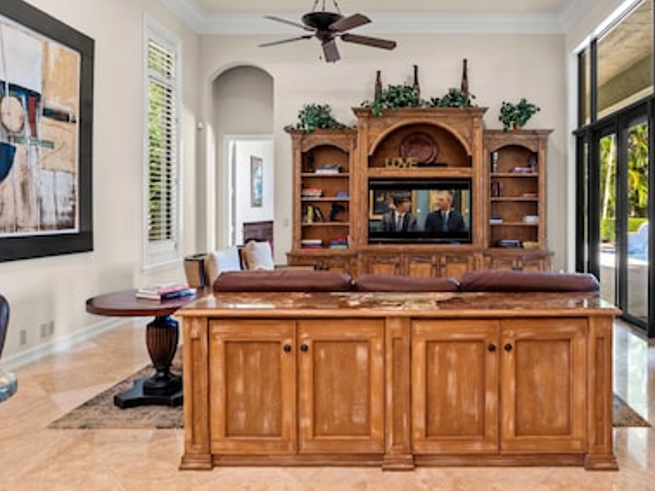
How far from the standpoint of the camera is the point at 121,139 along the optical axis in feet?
19.0

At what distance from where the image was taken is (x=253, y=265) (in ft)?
19.4

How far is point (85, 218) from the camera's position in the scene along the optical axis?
5194mm

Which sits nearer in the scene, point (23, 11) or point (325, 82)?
point (23, 11)

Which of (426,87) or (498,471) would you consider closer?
(498,471)

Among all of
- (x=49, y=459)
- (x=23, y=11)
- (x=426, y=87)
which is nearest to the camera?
(x=49, y=459)

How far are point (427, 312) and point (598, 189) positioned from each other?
4.67 metres

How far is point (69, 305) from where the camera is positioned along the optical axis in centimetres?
510

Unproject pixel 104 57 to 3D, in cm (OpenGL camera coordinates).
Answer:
(-210, 180, -544)

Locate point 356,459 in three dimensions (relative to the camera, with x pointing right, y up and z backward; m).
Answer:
(0.15, -1.02, -2.71)

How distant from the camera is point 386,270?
6836 millimetres

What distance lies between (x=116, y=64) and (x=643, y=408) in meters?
5.47

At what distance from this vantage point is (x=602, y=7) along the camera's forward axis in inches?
219

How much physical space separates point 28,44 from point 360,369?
367 centimetres

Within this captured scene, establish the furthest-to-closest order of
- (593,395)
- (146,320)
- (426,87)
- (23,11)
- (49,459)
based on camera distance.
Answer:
(426,87)
(146,320)
(23,11)
(49,459)
(593,395)

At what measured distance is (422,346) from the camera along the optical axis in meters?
2.58

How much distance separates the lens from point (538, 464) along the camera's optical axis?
2.59m

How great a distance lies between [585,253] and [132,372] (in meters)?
5.24

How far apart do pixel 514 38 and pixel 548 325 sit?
5721 mm

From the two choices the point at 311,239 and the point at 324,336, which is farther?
the point at 311,239

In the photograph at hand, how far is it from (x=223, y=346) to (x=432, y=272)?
4.43m

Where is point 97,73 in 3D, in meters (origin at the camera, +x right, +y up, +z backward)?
(-2.11, 1.62, -5.33)

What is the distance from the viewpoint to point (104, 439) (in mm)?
3226
